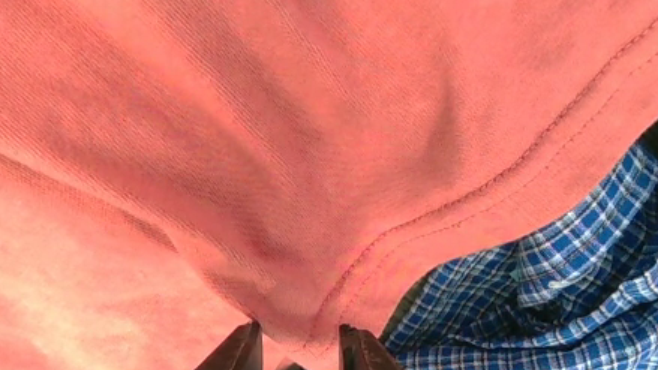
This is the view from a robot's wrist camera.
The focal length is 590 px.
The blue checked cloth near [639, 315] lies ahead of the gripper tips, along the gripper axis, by 1.7 centimeters.
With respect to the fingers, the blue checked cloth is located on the right.
